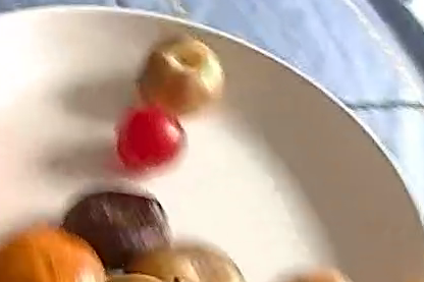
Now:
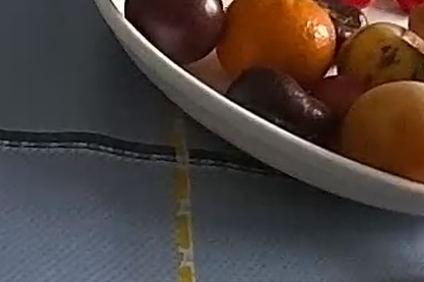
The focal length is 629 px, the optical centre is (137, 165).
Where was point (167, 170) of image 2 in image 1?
out of view
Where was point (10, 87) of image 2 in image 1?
out of view
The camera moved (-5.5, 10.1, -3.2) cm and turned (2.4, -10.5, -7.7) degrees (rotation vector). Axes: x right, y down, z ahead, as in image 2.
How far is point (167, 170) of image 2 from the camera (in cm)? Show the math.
In image 1: out of view, so can't triangulate
Estimated depth ≈ 22.2 cm
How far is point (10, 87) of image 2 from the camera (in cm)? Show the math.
In image 1: out of view, so can't triangulate
Estimated depth ≈ 23.9 cm
